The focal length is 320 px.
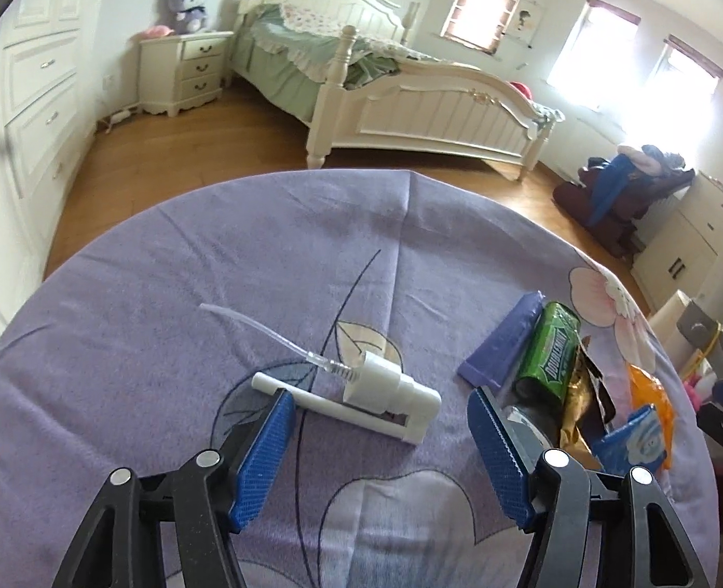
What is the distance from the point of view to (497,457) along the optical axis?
0.260 ft

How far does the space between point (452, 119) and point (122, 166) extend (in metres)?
1.71

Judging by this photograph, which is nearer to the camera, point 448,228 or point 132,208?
point 448,228

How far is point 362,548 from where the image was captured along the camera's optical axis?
9.0 centimetres

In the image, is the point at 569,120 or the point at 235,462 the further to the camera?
the point at 569,120

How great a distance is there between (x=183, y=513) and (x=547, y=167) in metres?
3.59

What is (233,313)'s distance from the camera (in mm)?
140

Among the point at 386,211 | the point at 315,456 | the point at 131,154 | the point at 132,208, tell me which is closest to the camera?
the point at 315,456

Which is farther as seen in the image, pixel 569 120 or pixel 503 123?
pixel 569 120

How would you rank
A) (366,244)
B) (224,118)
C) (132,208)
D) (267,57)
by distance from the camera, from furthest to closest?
1. (224,118)
2. (267,57)
3. (132,208)
4. (366,244)

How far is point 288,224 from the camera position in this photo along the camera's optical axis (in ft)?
0.61

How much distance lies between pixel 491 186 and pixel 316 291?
6.716ft

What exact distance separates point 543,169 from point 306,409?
349.0 cm

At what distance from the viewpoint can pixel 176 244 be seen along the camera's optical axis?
153 millimetres

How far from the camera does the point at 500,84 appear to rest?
1.40m

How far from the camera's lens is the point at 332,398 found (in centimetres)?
12.8

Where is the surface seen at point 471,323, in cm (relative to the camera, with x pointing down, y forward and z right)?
(1.7, 17.8, 6.4)

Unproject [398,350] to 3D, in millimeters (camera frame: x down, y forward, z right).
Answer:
(27, 154, 18)

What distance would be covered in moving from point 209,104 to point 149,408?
8.217 ft

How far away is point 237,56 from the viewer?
1.93 m

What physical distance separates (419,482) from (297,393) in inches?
2.43

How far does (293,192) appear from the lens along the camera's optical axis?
207 mm

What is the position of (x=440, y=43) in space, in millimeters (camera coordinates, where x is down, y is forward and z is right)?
(-2856, 2734, 835)
